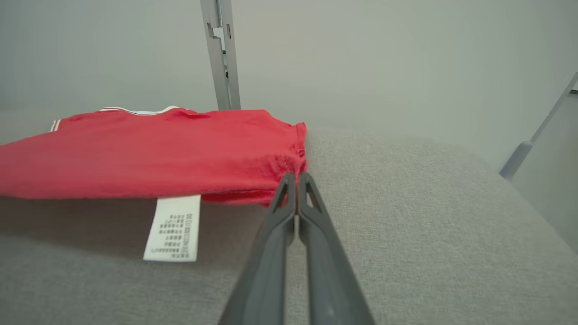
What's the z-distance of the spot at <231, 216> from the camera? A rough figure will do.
roughly 23 centimetres

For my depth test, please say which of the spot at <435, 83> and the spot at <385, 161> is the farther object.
the spot at <435, 83>

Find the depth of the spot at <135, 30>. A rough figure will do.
roughly 62 centimetres

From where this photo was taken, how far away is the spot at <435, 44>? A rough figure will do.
roughly 57 centimetres

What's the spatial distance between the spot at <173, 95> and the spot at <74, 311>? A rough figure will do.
roughly 70 centimetres

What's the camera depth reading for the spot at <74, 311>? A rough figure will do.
roughly 15 centimetres

